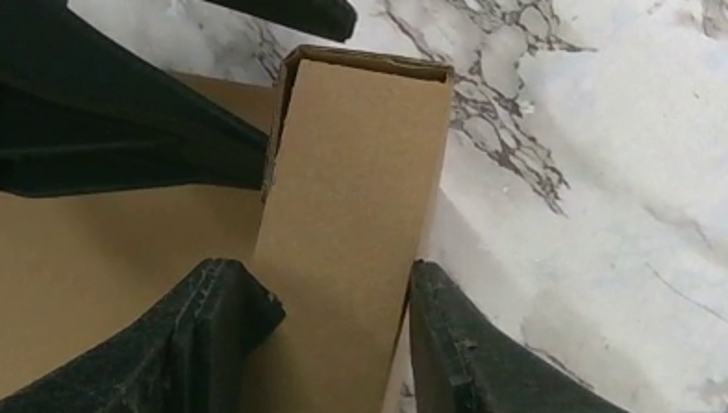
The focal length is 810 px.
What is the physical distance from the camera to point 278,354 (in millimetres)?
146

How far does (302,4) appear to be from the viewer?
218 mm

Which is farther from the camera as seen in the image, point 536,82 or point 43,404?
point 536,82

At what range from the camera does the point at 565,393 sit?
0.282 ft

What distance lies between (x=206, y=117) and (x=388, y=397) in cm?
7.6

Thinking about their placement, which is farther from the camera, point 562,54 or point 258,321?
point 562,54

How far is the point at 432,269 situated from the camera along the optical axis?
13.8 cm

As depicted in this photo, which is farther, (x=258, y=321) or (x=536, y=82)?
(x=536, y=82)

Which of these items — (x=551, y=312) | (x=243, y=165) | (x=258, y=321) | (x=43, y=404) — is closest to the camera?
(x=43, y=404)

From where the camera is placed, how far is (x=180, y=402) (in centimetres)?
9.6

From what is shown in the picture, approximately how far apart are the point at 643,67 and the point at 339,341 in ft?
0.596

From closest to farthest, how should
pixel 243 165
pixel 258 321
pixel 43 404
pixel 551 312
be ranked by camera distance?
pixel 43 404
pixel 258 321
pixel 243 165
pixel 551 312

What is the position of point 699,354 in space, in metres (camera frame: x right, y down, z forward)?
(0.110, 0.048, 0.266)

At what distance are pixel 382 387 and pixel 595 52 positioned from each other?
0.585 ft

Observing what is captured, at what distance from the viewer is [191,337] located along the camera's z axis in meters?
0.105

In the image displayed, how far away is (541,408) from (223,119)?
0.123 meters

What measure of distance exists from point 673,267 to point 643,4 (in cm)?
9.2

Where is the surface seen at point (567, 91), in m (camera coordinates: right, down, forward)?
(0.070, -0.040, 0.278)

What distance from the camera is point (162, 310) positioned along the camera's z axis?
0.114 metres

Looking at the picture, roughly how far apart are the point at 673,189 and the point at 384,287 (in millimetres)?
163

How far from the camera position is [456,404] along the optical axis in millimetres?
84

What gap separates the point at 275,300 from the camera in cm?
14.7

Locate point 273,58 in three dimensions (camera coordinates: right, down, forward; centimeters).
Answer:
(-3.3, -5.3, 28.7)
